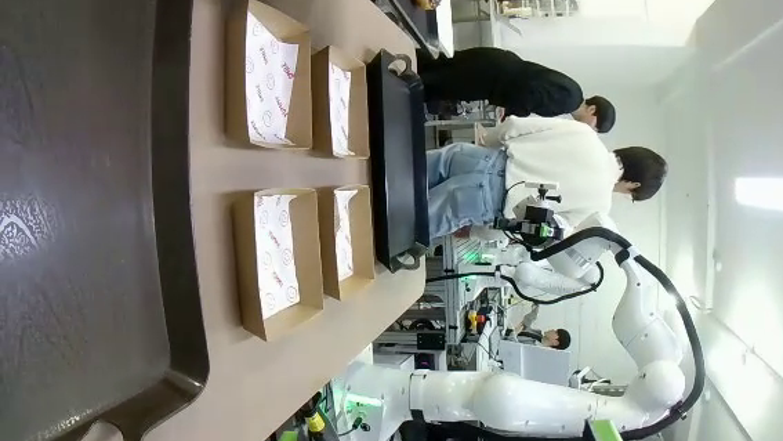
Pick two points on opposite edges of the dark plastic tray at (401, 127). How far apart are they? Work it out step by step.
Physical size ≈ 40.3 cm
Edge pixels: (394, 55), (402, 266)
Apparent size = √((402 - 394)² + (266 - 55)²) = 211 px
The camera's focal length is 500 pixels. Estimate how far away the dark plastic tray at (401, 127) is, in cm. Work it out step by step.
Distance = focal length · physical size / apparent size = 500 · 40.3 / 211 = 95.5 cm
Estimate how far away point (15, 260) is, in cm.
21.4
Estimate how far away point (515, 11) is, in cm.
409.0
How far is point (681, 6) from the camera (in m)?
3.75
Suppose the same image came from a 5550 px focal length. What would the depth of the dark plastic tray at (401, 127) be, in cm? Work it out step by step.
Distance = focal length · physical size / apparent size = 5550 · 40.3 / 211 = 1060.0 cm
